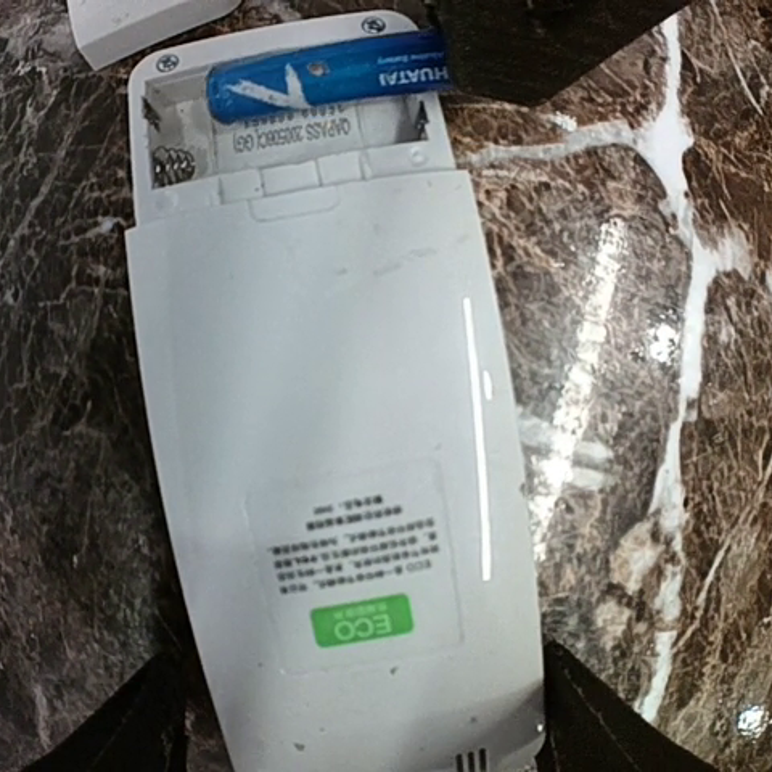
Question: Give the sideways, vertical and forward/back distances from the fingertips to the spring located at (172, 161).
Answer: Left by 0.032 metres; up by 0.087 metres; forward by 0.030 metres.

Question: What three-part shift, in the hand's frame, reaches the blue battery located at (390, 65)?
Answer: Right by 0.004 metres; up by 0.102 metres; forward by 0.027 metres.

